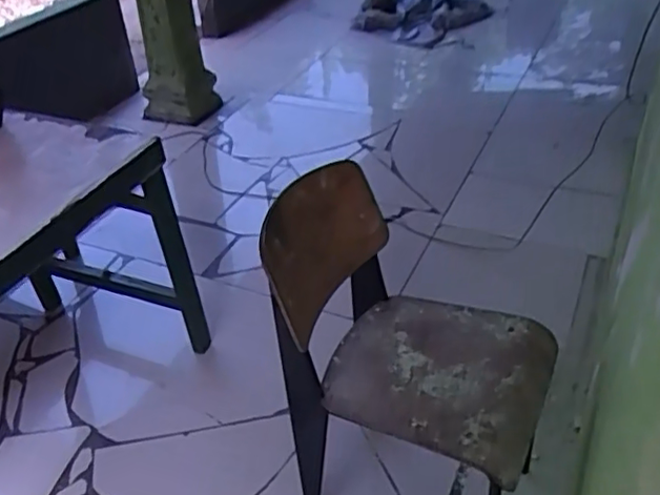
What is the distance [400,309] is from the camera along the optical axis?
4.851ft

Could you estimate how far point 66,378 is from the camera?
6.453ft

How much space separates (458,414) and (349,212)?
1.544 ft

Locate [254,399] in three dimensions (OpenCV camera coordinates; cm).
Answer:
(-24.3, 49.3, 205.6)

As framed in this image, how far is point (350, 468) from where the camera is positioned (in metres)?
1.670

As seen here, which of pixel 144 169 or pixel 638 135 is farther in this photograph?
pixel 638 135

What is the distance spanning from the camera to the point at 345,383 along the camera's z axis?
1333 mm

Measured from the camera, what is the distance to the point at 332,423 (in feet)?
5.666

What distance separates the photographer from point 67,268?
6.905 feet

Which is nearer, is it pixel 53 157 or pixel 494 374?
pixel 494 374

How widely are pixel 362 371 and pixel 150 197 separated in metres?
0.683

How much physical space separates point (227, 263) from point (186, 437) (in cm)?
108.0

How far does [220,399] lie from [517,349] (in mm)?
1088

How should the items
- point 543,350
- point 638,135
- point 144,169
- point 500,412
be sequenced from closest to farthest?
point 500,412, point 543,350, point 144,169, point 638,135

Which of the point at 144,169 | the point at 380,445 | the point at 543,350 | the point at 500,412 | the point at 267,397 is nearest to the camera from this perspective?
the point at 500,412

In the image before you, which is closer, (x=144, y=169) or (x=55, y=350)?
(x=144, y=169)

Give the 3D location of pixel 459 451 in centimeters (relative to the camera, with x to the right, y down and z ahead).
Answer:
(22.8, 36.0, 114.6)

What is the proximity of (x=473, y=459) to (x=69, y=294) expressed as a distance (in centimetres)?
172.6

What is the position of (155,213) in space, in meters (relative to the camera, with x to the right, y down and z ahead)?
(-0.443, -0.085, 1.613)

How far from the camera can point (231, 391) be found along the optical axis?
2092 mm

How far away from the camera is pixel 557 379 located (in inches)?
74.37

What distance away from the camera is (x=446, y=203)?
2681mm

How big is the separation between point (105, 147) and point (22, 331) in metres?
0.969
